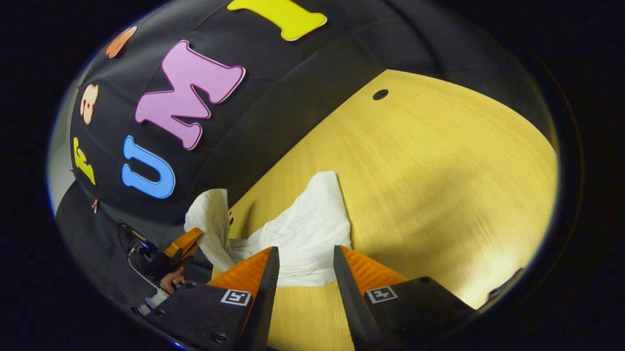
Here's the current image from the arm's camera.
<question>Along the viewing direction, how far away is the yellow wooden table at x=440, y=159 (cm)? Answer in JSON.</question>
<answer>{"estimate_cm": 22.6}</answer>
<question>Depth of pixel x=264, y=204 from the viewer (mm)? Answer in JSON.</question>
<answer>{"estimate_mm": 542}</answer>
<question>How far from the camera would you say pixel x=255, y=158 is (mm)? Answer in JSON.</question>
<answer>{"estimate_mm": 614}</answer>
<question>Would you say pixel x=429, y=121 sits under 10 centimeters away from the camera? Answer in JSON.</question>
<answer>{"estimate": false}</answer>
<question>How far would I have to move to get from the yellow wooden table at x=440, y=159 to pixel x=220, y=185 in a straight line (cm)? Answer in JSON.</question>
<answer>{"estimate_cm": 74.2}</answer>
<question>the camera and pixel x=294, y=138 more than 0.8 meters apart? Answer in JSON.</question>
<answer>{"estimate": false}</answer>
